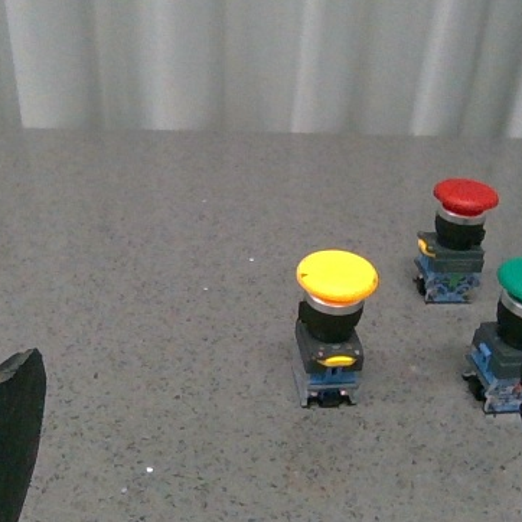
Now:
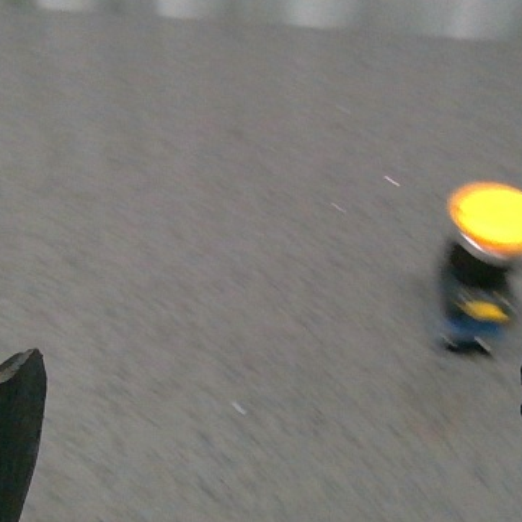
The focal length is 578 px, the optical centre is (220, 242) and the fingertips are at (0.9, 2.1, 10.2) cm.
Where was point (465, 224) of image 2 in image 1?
[310, 286]
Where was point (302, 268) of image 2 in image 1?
[176, 348]
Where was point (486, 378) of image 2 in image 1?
[352, 425]
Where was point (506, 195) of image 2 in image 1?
[339, 255]
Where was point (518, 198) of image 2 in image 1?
[348, 256]
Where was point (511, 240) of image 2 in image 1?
[348, 293]
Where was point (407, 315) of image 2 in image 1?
[276, 377]
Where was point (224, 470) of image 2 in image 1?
out of view
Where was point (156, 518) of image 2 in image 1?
out of view
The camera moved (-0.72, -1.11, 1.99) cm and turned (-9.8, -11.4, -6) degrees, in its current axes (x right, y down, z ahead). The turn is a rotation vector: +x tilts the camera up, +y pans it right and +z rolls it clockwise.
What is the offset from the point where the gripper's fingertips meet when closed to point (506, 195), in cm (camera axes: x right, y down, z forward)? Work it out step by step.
In image 1: (339, 255)
Lens distortion: small, but there's too little parallax to triangulate reliably
Depth ≈ 25.5 cm
Right of the camera ≈ 12.8 cm
Down from the camera ≈ -2.1 cm
Offset = (right, down, depth) - fingertips = (12.8, -2.1, 25.5) - (0.9, 2.1, 10.2) = (11.9, -4.2, 15.3) cm
Between the fingers? no
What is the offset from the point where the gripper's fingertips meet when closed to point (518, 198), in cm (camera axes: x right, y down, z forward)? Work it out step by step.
In image 1: (348, 256)
Lens distortion: small, but there's too little parallax to triangulate reliably
Depth ≈ 25.3 cm
Right of the camera ≈ 13.2 cm
Down from the camera ≈ -1.9 cm
Offset = (right, down, depth) - fingertips = (13.2, -1.9, 25.3) - (0.9, 2.1, 10.2) = (12.3, -4.0, 15.1) cm
Between the fingers? no
